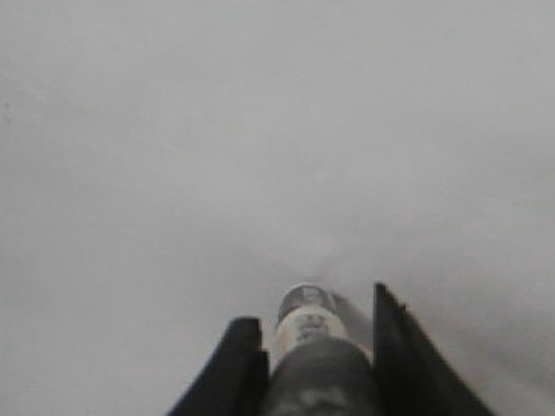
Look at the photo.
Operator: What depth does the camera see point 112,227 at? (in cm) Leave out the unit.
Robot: 26.2
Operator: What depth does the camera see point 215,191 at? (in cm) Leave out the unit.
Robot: 22.5
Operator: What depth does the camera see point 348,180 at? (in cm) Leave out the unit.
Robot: 19.3
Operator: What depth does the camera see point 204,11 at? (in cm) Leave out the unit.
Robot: 21.0
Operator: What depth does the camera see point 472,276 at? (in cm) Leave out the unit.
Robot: 18.0
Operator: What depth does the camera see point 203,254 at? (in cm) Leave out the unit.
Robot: 23.6
